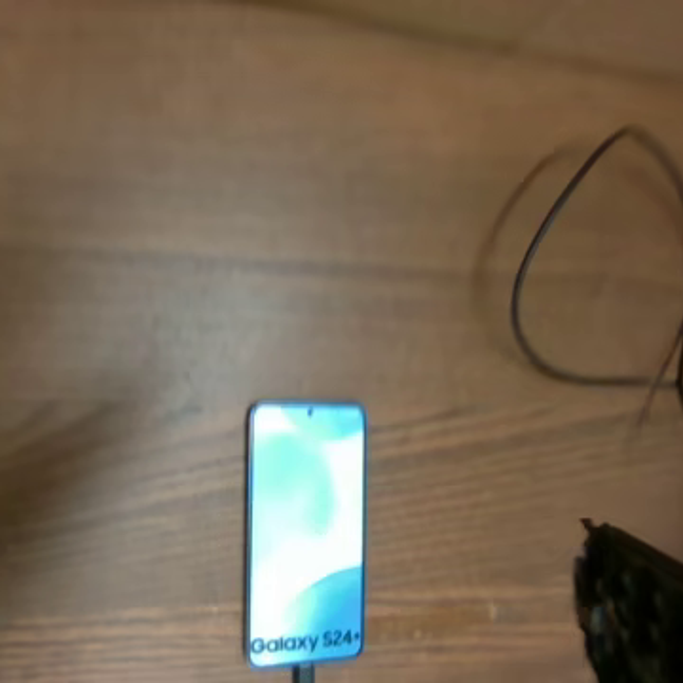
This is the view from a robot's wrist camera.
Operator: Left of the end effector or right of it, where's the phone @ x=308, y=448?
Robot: The phone @ x=308, y=448? right.
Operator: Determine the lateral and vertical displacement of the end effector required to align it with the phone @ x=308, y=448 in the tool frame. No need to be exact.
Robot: Go 3 centimetres to the right and 15 centimetres down.
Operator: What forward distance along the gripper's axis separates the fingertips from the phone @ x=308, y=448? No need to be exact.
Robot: 24 centimetres more.
